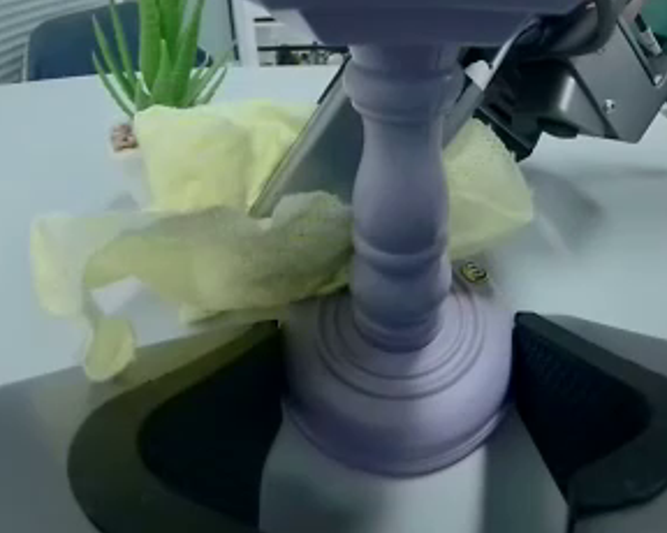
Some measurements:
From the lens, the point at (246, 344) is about 9 centimeters away.
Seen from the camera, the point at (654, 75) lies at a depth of 9 centimeters.
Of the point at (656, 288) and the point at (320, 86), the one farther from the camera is the point at (320, 86).
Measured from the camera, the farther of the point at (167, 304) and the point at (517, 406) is the point at (167, 304).
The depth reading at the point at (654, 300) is 12 centimeters.
